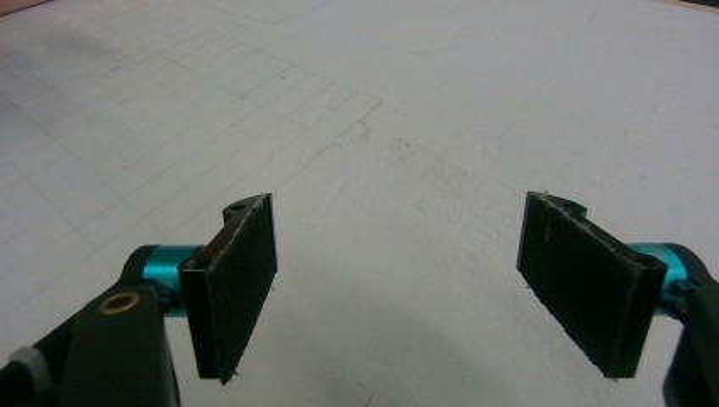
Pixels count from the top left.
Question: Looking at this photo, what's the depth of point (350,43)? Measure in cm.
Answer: ~28.4 cm

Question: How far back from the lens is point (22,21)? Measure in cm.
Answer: ~32.8 cm

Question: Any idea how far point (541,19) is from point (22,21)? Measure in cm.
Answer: ~45.1 cm

